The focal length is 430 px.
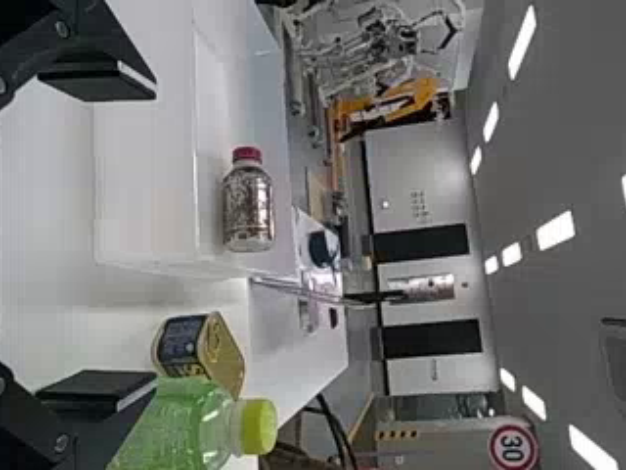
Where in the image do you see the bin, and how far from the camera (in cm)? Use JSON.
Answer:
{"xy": [145, 181], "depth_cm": 33.7}

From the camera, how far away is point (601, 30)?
124.03 inches

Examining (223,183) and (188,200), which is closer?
(188,200)

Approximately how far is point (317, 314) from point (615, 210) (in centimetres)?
292.7

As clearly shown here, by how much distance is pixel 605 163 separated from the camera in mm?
3203

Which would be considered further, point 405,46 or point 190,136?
point 405,46

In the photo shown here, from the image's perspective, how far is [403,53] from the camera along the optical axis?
393.0 centimetres

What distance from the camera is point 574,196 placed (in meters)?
3.77

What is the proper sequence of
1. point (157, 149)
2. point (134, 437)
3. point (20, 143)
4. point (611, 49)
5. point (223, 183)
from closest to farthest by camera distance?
1. point (134, 437)
2. point (20, 143)
3. point (157, 149)
4. point (223, 183)
5. point (611, 49)

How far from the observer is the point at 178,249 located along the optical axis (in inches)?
12.79

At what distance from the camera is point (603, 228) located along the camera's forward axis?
3.29 m

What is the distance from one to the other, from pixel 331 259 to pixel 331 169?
12.831 ft

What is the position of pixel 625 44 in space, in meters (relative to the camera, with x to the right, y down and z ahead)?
(2.272, -1.396, 2.869)

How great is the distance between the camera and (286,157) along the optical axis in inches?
23.23

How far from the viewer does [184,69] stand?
1.116ft

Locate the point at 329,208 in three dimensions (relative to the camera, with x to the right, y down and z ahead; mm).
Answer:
(203, -307, 4932)

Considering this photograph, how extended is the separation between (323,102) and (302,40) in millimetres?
945

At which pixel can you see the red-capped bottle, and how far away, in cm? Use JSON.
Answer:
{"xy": [251, 204], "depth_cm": 51.6}

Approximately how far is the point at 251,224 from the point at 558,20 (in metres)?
4.65
